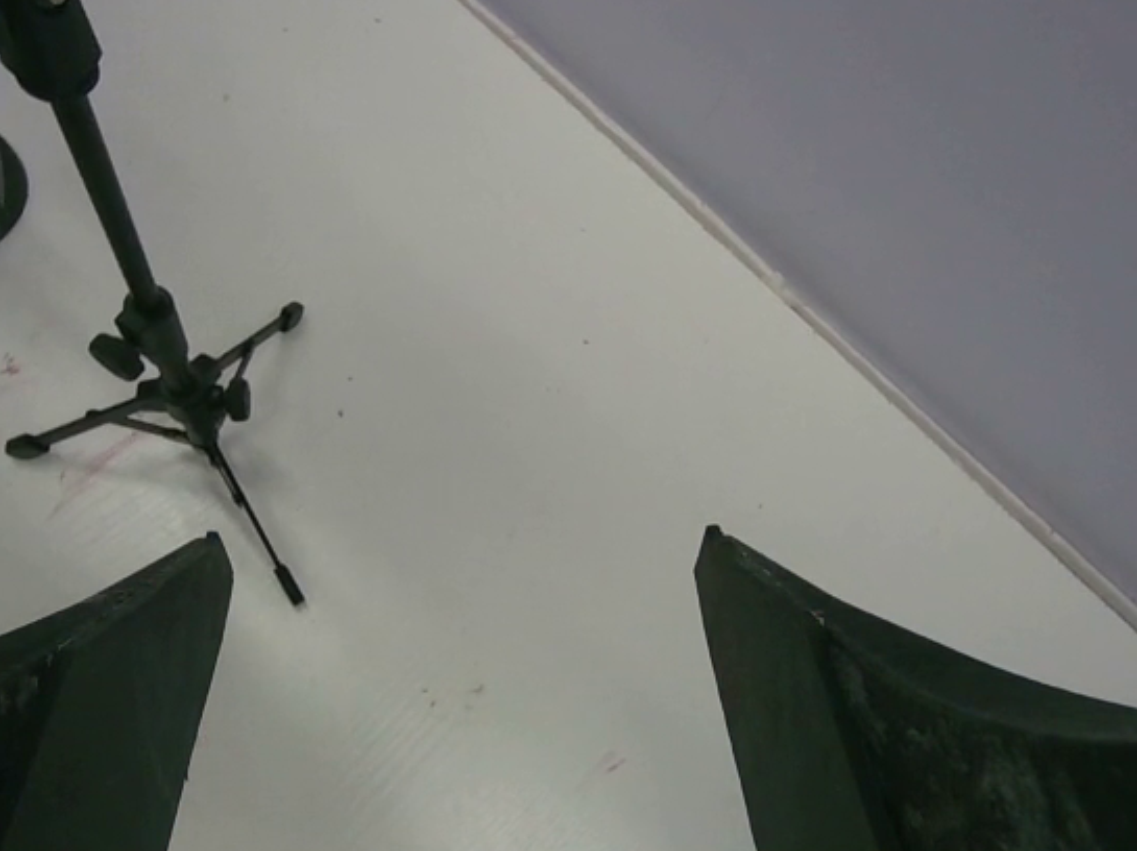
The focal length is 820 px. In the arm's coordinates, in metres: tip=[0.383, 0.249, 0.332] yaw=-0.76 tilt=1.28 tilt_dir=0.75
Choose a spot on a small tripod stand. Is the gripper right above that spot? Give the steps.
Small tripod stand: pixel (53, 53)
Spot straight below the gripper: (374, 718)
Offset right in the picture ≈ -0.102 m
Offset up in the picture ≈ 0.133 m
Picture right, in the arm's axes = (cos(yaw), sin(yaw)) = (cos(-0.76), sin(-0.76)) = (0.725, -0.689)
Picture up, in the arm's axes = (-sin(yaw), cos(yaw)) = (0.689, 0.725)
Move = offset right × picture right + offset up × picture up = -0.102 × (0.725, -0.689) + 0.133 × (0.689, 0.725) = (0.018, 0.167) m
New position = tip + move = (0.383, 0.249) + (0.018, 0.167) = (0.401, 0.416) m
Length of the move = √(0.018² + 0.167²) = 0.168 m
Lined up (within 0.02 m)? 0.168 ≥ 0.02, so no
